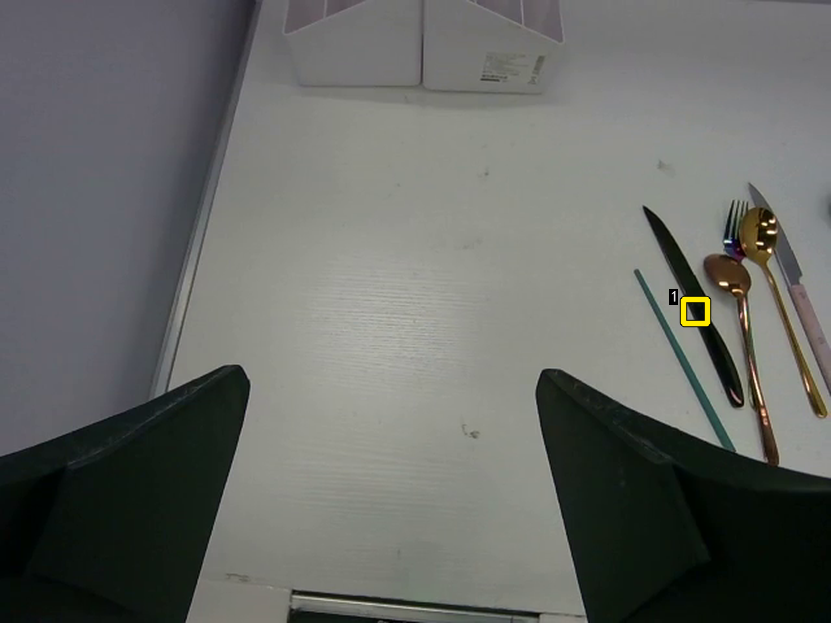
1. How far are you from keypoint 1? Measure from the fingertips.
~437 millimeters
